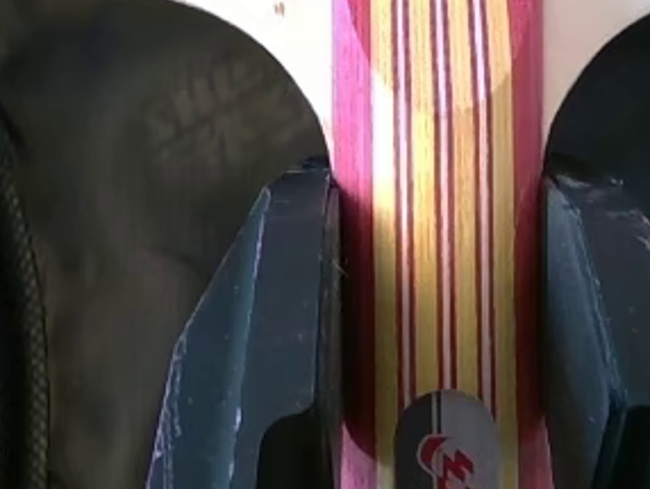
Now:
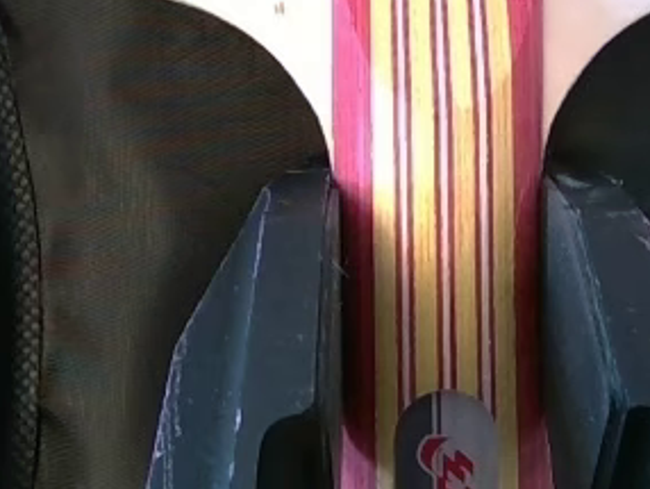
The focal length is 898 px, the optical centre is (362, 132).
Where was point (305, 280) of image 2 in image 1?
on the gripper
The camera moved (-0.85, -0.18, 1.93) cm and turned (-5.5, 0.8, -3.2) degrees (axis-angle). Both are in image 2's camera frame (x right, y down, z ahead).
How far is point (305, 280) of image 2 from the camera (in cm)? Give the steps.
Same point in image 1: it moves with the camera, so can't triangulate
Estimated depth ≈ 8.8 cm
